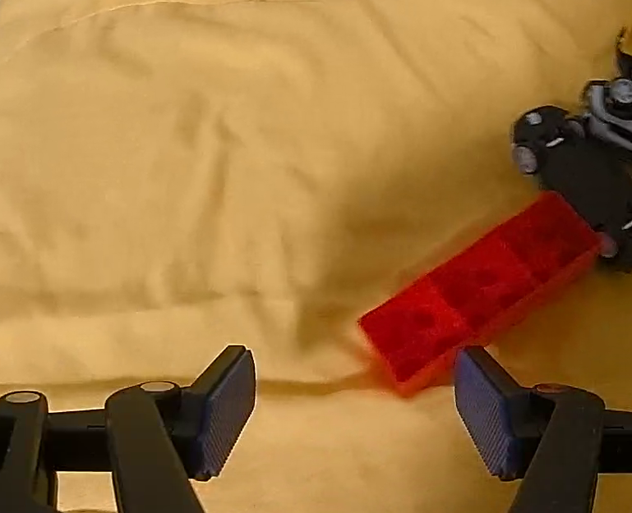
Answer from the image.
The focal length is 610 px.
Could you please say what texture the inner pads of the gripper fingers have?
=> Finely ridged or textured
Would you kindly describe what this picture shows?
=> An open two-fingered gripper is over a wrinkled yellow cloth, with a red block near its right finger and a black and grey toy at the right edge.
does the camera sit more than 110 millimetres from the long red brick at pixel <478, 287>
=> yes
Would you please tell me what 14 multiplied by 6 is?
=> 84
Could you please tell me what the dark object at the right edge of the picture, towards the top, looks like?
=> It looks like a black toy vehicle with grey parts, partly cut off by the edge of the picture.
